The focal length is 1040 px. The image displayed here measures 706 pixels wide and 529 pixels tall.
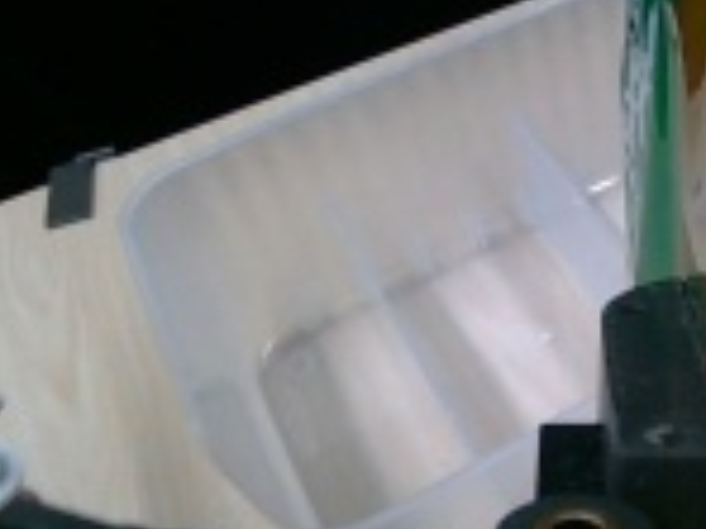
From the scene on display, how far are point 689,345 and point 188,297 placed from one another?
31.1 centimetres

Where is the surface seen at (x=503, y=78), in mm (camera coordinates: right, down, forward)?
(58, -72, 397)

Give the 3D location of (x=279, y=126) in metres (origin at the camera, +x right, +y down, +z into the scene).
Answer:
(-0.024, -0.049, 0.380)

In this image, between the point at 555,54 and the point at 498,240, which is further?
the point at 498,240

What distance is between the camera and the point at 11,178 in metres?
1.054

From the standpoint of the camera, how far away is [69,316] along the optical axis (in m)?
0.482

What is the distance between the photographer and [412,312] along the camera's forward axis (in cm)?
42.7

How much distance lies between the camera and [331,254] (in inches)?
16.40

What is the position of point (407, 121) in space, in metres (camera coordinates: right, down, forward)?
(0.022, -0.054, 0.395)

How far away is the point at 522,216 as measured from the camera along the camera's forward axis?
43.8 centimetres

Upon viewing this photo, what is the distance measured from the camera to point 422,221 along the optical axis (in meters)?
0.422

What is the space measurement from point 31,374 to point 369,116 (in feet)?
0.603

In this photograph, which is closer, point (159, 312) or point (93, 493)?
point (159, 312)

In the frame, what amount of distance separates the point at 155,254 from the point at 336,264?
76mm

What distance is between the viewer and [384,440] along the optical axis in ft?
1.274

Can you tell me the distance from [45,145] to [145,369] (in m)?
0.640

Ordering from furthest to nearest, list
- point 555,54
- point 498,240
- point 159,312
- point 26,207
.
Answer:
point 26,207 → point 498,240 → point 555,54 → point 159,312

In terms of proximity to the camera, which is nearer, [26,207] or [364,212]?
[364,212]

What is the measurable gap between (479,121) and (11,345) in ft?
0.730

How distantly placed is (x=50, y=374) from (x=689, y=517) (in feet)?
1.358

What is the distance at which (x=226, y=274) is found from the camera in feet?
1.324

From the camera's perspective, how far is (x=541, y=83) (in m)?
0.403

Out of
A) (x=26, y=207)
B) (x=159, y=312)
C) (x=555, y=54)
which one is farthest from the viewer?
(x=26, y=207)
